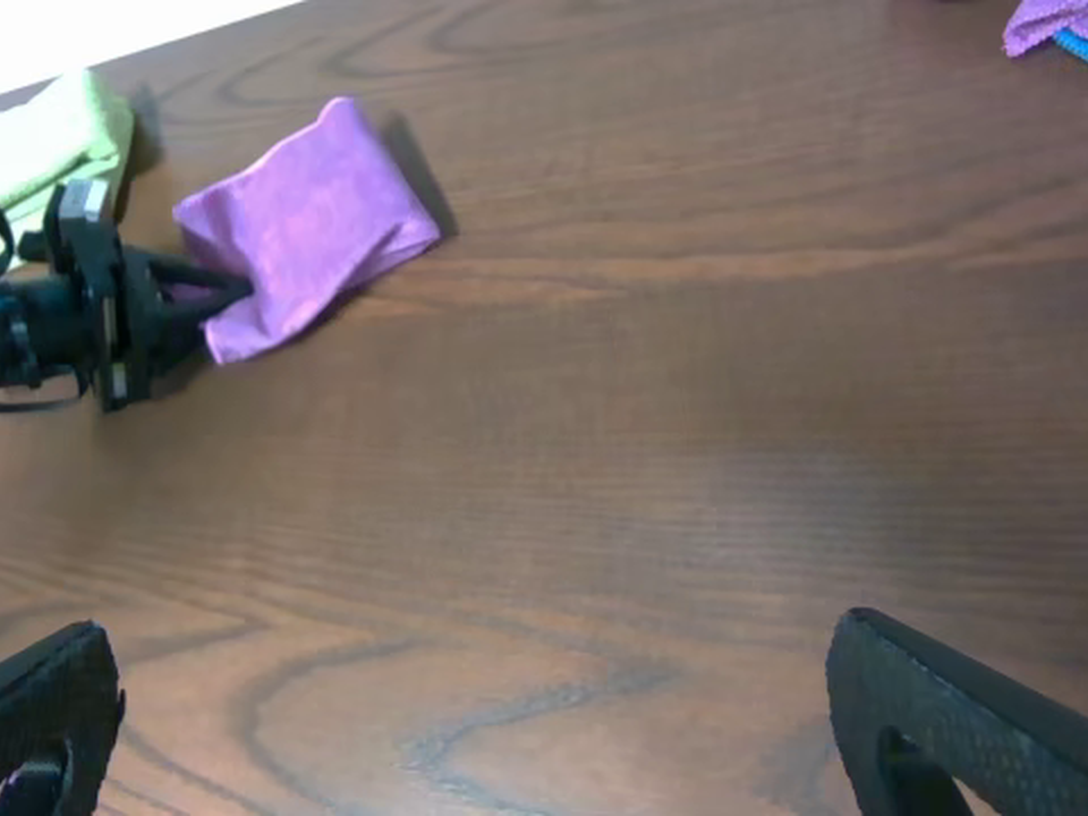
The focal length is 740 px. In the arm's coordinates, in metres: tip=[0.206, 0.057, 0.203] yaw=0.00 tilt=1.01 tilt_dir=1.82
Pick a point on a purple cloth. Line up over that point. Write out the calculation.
Purple cloth: at (313, 218)
Where the gripper would land: (679, 782)
Error right in the image ≈ -0.161 m
Error up in the image ≈ 0.299 m
Image right, in the arm's axes = (cos(yaw), sin(yaw)) = (cos(0.00), sin(0.00)) = (1.000, 0.000)
Image up, in the arm's axes = (-sin(yaw), cos(yaw)) = (0.000, 1.000)
Move = error right * image right + error up * image up = -0.161 * (1.000, 0.000) + 0.299 * (0.000, 1.000) = (-0.161, 0.299) m
Goal = tip + move = (0.206, 0.057) + (-0.161, 0.299) = (0.045, 0.356) m
Distance to move = sqrt((-0.161)^2 + 0.299^2) = 0.340 m
Lined up to begin with (within 0.02 m)? 0.340 >= 0.02, so no
